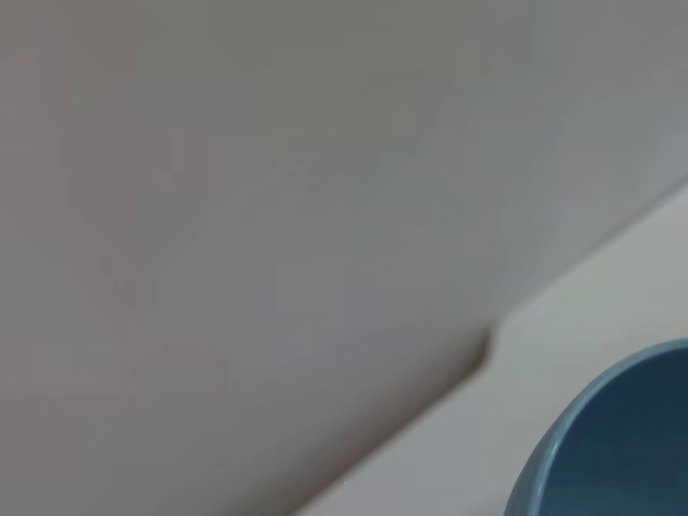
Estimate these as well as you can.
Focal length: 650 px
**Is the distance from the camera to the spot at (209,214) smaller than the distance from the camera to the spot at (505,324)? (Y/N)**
Y

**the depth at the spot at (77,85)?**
Depth: 21.3 cm.

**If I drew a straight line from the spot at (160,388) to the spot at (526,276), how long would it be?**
About 29.6 cm, straight-line.

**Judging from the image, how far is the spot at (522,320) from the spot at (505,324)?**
Straight line: 1.2 cm.

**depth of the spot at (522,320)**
It's 44.6 cm away.

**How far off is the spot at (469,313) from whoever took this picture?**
Around 45.4 cm.

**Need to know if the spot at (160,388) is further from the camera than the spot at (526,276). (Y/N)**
N

